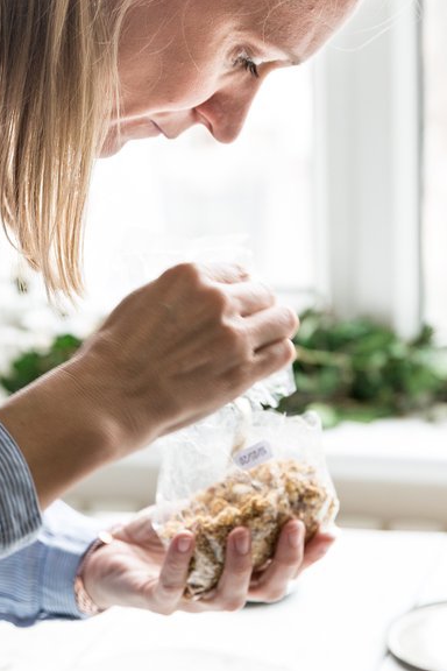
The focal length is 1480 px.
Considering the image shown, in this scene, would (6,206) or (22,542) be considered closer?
(22,542)

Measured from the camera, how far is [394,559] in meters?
1.67

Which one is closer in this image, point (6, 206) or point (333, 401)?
point (6, 206)

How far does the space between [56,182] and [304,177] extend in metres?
1.30

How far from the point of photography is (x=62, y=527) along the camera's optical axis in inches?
52.0

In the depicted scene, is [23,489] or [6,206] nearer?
[23,489]

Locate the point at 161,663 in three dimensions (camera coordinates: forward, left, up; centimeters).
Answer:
(139, 6, -30)

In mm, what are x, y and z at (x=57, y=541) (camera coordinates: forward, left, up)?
(1298, 143, -177)

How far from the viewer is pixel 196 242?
1313mm

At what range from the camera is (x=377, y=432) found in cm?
214

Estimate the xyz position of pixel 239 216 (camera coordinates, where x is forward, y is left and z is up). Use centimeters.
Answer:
(239, -3, 19)

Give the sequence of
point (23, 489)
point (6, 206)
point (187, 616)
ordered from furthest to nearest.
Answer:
1. point (187, 616)
2. point (6, 206)
3. point (23, 489)

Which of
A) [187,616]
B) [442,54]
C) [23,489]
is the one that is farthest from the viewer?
[442,54]

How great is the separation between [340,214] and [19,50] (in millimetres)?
1293

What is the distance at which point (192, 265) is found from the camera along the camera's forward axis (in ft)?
3.21

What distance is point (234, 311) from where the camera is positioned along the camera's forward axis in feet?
3.24

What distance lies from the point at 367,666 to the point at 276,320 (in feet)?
1.67

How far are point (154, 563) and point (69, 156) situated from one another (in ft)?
1.35

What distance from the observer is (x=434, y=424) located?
218 centimetres

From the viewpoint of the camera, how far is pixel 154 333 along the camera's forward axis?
37.5 inches

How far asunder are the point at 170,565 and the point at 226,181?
1303mm

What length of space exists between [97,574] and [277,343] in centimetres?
37

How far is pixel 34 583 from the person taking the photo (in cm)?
129
